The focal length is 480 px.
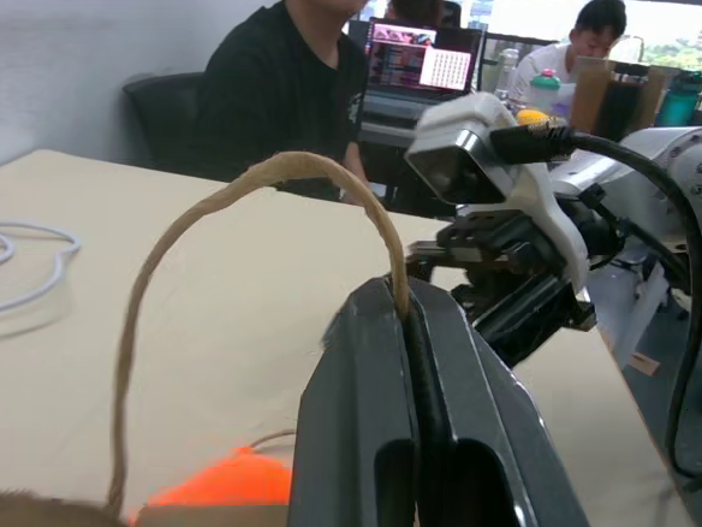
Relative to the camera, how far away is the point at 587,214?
0.252 m

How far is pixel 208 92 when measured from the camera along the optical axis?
2.971 ft

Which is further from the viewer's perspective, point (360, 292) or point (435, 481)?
point (360, 292)

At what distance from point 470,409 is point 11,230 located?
0.645 m

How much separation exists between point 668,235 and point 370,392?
0.909 ft

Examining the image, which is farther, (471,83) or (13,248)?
(471,83)

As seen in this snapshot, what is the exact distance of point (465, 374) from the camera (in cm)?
6.6

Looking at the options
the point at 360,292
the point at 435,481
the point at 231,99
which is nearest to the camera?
the point at 435,481

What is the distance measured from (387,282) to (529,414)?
3.7 cm

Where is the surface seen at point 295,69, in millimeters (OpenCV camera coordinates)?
(-110, -385, 929)

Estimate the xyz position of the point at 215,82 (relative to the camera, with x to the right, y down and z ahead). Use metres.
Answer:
(-0.260, -0.350, 0.901)

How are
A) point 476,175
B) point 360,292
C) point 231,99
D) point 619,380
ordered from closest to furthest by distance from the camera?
point 360,292, point 476,175, point 619,380, point 231,99

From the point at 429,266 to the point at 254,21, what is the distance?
84.5 cm

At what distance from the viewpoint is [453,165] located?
0.208m

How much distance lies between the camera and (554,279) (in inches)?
9.03

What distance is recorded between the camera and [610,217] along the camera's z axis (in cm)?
26.2

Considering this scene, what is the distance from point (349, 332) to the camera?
7.3cm

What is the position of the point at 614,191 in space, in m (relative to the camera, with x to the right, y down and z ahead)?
(0.146, -0.040, 0.263)

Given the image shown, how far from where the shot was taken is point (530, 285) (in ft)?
0.743

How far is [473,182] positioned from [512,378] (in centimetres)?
15.7

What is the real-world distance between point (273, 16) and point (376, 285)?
97.8 cm

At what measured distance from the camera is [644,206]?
26.6cm

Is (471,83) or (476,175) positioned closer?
(476,175)
